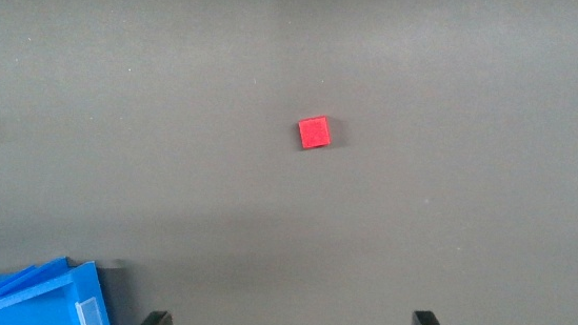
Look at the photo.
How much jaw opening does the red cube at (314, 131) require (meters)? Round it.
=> 0.04 m.
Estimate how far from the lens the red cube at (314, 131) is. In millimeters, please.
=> 547 mm.
